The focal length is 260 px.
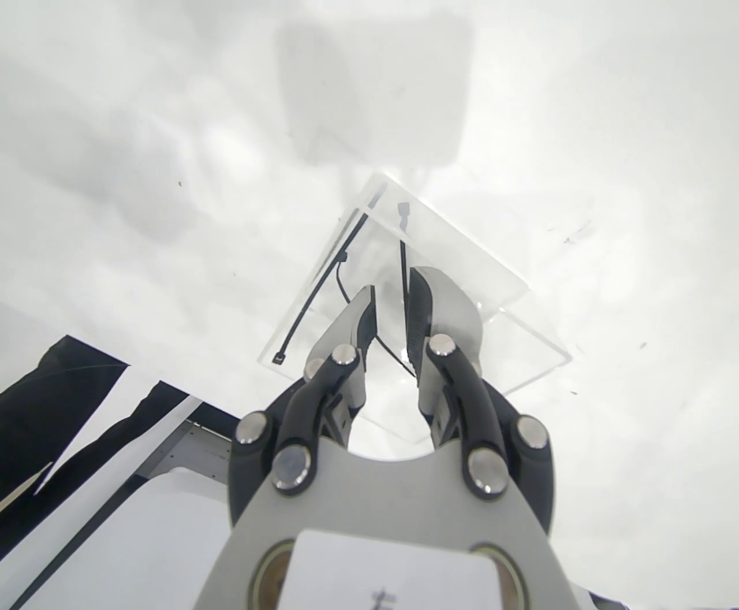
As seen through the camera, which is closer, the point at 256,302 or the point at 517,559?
the point at 517,559

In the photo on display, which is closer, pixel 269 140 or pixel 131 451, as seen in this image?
pixel 269 140

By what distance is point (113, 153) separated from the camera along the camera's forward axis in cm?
12.0

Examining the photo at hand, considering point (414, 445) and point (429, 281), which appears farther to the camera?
point (414, 445)

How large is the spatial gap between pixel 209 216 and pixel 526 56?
0.489 feet

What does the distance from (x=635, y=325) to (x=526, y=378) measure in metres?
0.061

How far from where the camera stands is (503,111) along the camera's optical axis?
0.091m

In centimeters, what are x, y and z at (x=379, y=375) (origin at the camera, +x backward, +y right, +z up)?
(-17.5, -0.9, -6.2)

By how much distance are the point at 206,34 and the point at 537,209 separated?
140 millimetres

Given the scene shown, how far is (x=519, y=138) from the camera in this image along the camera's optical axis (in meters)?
0.095

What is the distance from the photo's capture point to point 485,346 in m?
0.149

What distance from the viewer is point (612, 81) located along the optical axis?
83 mm

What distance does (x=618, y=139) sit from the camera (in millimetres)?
91

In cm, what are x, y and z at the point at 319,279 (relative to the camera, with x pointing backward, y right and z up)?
(-14.1, -3.9, 0.3)

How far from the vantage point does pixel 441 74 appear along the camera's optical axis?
8.8 cm

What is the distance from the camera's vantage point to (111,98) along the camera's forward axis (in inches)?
4.22

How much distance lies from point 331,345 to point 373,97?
9.2cm
